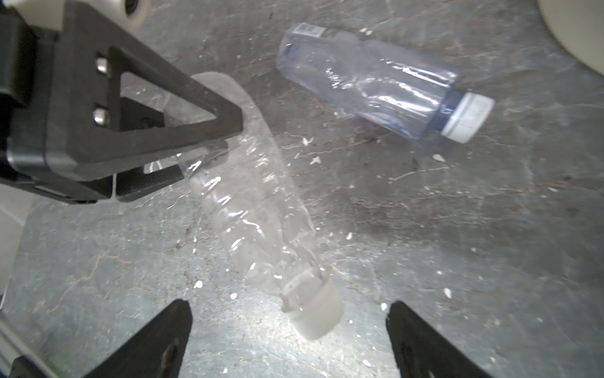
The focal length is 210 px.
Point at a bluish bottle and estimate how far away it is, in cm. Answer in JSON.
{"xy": [370, 82], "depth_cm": 16.8}
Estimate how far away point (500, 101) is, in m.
0.177
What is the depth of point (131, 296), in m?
0.297
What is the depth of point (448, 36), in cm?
19.9
